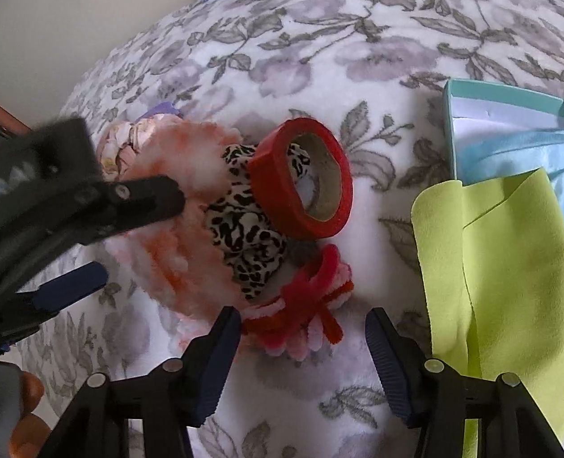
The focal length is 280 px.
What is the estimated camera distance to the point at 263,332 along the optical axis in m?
0.111

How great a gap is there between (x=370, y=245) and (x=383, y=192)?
1.12 inches

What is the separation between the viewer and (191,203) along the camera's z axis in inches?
4.21

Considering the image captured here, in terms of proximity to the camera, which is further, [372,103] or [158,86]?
[158,86]

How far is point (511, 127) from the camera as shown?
0.109 meters

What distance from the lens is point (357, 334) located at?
11.9 centimetres

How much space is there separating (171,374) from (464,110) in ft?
0.589

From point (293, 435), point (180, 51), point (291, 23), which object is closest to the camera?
point (293, 435)

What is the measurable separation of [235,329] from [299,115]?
0.136m

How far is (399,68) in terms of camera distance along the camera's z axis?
15.3 cm

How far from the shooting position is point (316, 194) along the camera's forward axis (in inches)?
5.74

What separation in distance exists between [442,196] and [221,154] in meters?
0.093

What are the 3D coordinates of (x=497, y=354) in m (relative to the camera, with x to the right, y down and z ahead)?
(0.081, 0.047, 0.072)

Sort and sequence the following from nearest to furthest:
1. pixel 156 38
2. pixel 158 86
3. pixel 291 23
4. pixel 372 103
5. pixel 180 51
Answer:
pixel 372 103 → pixel 291 23 → pixel 158 86 → pixel 180 51 → pixel 156 38

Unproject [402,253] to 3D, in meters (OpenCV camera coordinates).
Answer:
(0.057, 0.011, 0.122)

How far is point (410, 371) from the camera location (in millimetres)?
64

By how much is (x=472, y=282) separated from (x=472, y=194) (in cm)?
3.7

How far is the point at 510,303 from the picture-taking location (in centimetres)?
7.5

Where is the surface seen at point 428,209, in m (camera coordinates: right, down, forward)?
(0.055, -0.008, 0.094)

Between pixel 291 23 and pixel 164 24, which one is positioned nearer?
pixel 291 23

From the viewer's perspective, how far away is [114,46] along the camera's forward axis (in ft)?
1.560

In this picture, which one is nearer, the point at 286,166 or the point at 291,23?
the point at 286,166

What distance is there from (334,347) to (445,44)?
220mm
